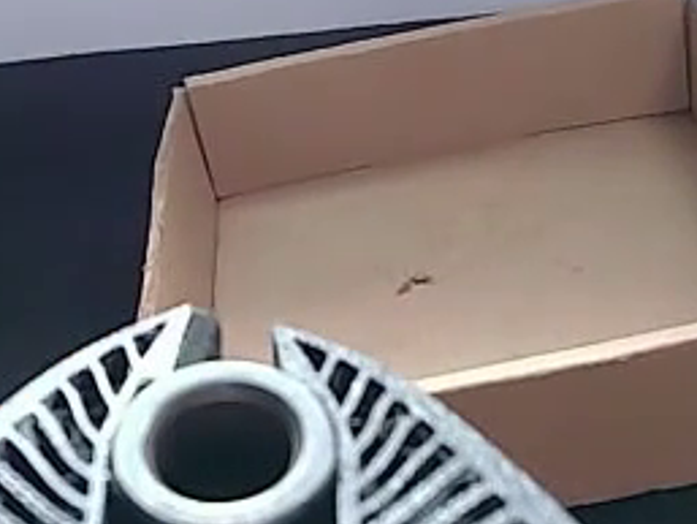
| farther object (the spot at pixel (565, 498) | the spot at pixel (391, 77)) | the spot at pixel (391, 77) |
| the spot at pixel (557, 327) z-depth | 30.9 centimeters |
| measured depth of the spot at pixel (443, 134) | 37.5 centimeters |
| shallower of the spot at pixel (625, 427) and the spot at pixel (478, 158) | the spot at pixel (625, 427) |
